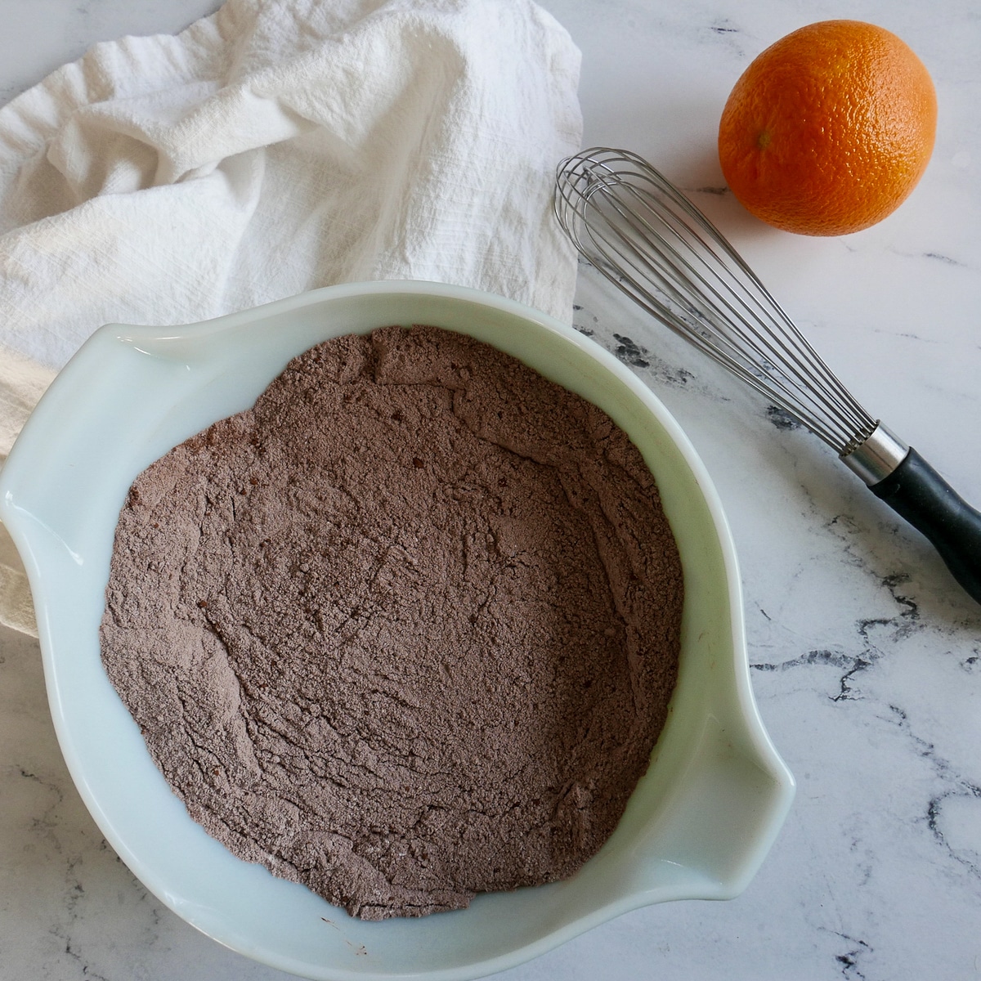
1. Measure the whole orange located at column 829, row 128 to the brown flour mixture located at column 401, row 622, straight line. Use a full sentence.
The Euclidean distance from the whole orange located at column 829, row 128 to the brown flour mixture located at column 401, row 622 measures 22.4cm.
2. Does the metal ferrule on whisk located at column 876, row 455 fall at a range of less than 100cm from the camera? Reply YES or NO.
YES
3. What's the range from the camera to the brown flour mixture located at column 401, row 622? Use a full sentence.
The z-distance from the camera to the brown flour mixture located at column 401, row 622 is 42.3cm.
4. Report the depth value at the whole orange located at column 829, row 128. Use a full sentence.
Looking through the camera, the whole orange located at column 829, row 128 is about 40.4cm away.
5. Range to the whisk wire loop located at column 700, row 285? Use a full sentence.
From the lens, the whisk wire loop located at column 700, row 285 is about 46.0cm away.
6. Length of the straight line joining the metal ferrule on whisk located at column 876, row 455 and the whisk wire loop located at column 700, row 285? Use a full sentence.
The metal ferrule on whisk located at column 876, row 455 and the whisk wire loop located at column 700, row 285 are 9.3cm apart.
